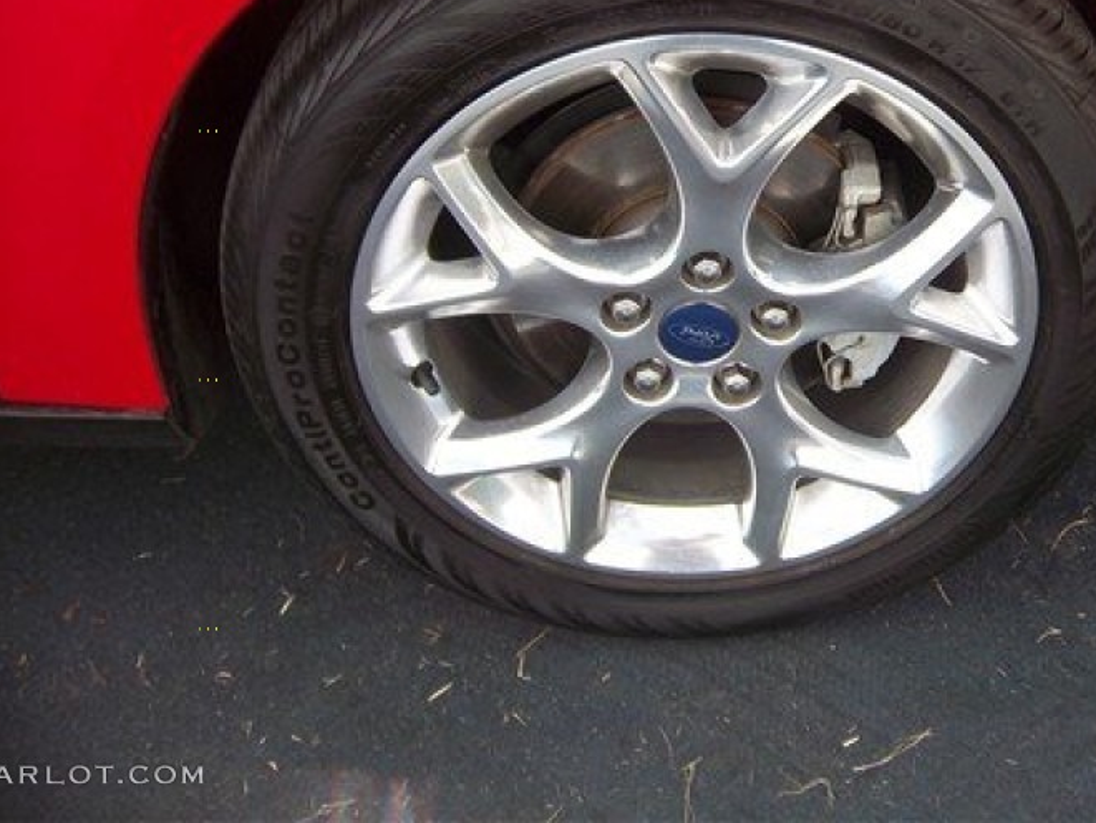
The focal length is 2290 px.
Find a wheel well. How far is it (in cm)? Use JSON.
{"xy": [269, 20], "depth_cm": 160.2}
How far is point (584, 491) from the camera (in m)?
1.722
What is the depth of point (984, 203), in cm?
160.2
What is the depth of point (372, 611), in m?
1.811
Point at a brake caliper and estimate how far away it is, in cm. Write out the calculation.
Position in the image: (854, 234)
Opposite edges: (851, 387), (868, 138)
Span in pixels = sqrt((868 - 851)**2 + (387 - 138)**2) = 250 px
Physical span ~ 18.5 cm
Distance from the camera = focal length * physical span / span in pixels = 2290 * 18.5 / 250 = 169.5 cm
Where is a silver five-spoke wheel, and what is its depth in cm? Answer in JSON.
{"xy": [685, 241], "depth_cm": 161.6}
